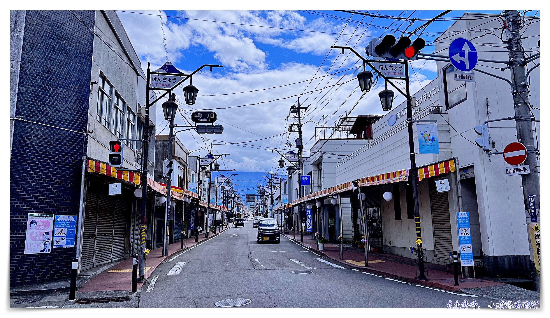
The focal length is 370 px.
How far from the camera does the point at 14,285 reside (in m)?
10.7

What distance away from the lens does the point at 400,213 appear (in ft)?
66.0

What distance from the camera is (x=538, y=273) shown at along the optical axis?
916 centimetres

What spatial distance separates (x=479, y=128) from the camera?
11.8m

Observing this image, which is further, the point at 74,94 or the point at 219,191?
the point at 219,191

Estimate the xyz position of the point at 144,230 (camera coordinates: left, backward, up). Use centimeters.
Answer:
(450, -1280, -246)

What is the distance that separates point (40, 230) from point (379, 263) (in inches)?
529

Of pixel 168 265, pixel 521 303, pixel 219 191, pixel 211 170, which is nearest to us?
pixel 521 303

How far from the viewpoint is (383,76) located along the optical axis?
41.9ft

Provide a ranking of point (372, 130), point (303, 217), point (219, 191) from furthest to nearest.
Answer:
point (219, 191), point (303, 217), point (372, 130)

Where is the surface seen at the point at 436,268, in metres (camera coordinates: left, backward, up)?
(-6.58, -15.10, -4.44)

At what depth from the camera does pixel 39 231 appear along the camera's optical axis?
11.3 metres

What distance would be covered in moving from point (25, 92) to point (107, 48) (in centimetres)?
501

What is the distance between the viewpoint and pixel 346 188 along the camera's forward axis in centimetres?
1906

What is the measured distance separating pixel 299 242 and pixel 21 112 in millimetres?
25038

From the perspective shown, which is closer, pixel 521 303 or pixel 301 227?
pixel 521 303

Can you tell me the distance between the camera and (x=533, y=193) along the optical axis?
905cm

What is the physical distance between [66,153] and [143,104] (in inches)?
431

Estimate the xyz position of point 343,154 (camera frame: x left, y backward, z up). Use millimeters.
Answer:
(-6589, -35469, 460)

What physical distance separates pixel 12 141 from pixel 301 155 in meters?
22.9

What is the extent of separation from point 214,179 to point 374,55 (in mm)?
67200

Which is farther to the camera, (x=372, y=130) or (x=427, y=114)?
(x=372, y=130)

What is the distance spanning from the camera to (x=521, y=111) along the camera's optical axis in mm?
9508
